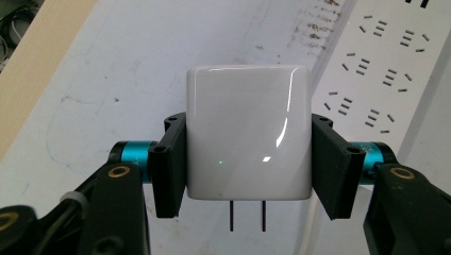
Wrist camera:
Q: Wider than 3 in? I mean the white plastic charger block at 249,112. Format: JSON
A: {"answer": false}
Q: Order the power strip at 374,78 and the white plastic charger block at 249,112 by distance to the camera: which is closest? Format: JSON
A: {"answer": "white plastic charger block"}
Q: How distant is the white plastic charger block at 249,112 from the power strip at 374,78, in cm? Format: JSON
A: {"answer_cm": 18.3}
